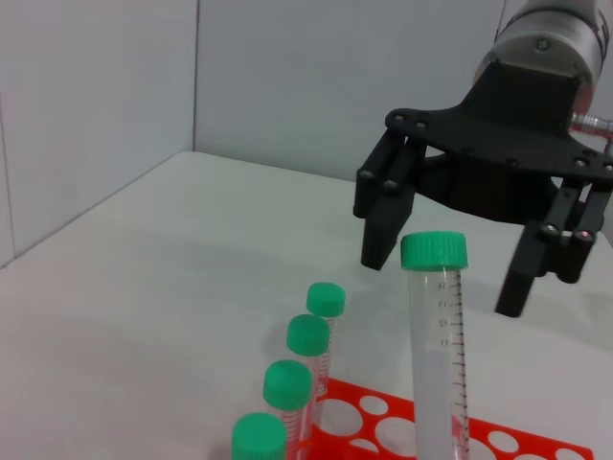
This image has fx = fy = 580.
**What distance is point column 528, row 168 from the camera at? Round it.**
roughly 9 in

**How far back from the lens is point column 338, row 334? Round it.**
roughly 19 in

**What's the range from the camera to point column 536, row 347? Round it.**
roughly 19 in

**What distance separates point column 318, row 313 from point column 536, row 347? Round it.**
roughly 11 in

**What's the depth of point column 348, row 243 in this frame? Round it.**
roughly 25 in

